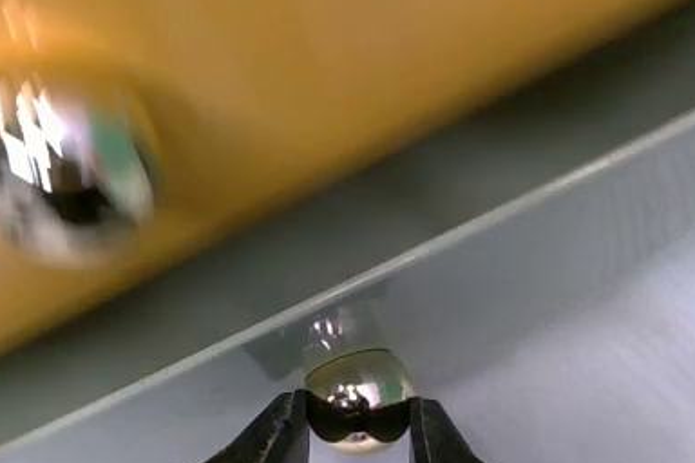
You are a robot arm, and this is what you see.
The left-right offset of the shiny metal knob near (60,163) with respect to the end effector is 3.0 centimeters to the left.
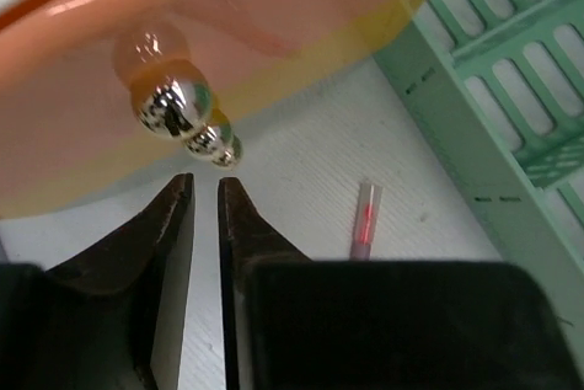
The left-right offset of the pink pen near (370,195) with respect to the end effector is 10.4 centimeters to the right.
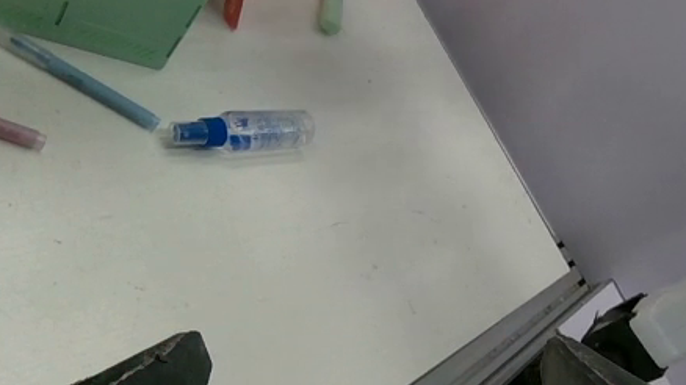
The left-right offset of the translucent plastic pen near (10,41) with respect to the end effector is 25.7 centimeters to the left.
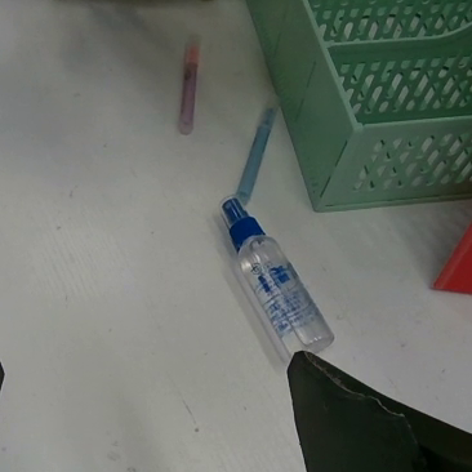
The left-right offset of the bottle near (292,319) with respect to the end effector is 8.9 centimeters to the right.
